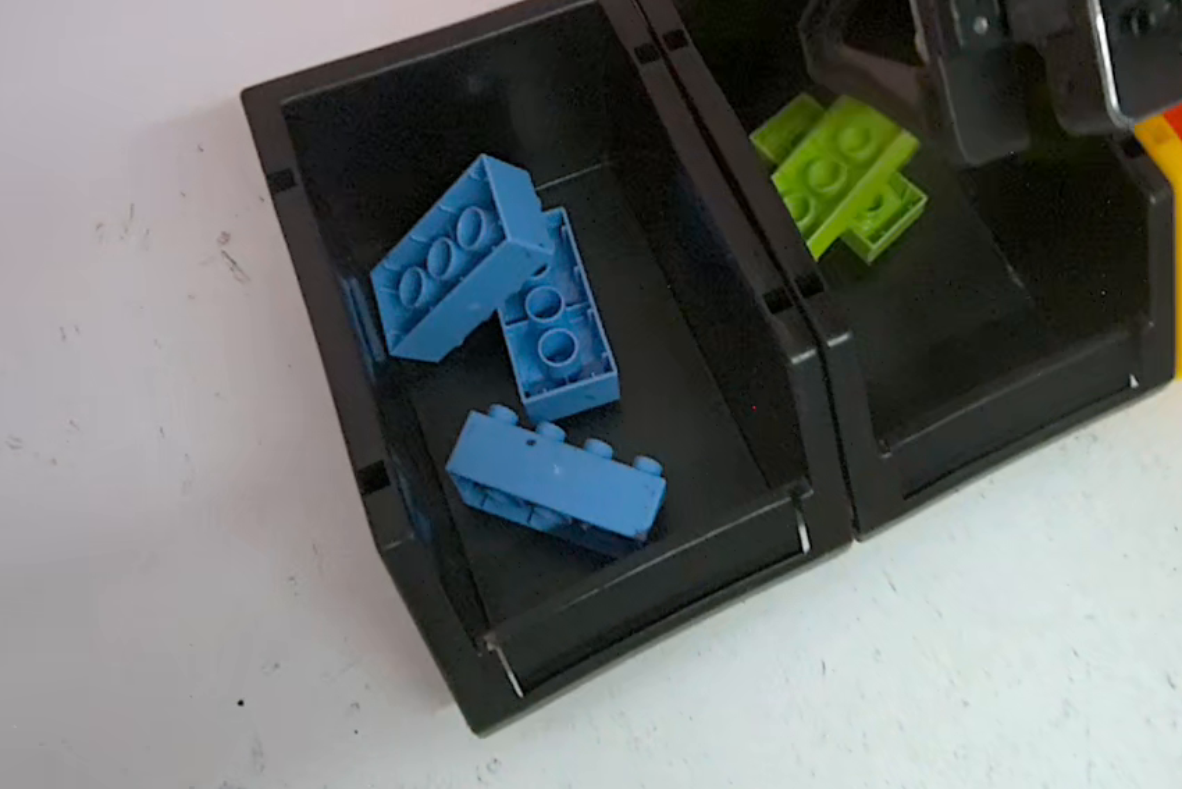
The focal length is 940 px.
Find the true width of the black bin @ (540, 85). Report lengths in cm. About 12.0 cm, judging by the image.
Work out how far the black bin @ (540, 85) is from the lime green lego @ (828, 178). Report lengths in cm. I get 10.7 cm.
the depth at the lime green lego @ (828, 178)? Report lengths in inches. Around 13.6 in.
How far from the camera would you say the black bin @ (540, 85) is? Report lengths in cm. The camera is 31.5 cm from the black bin @ (540, 85).
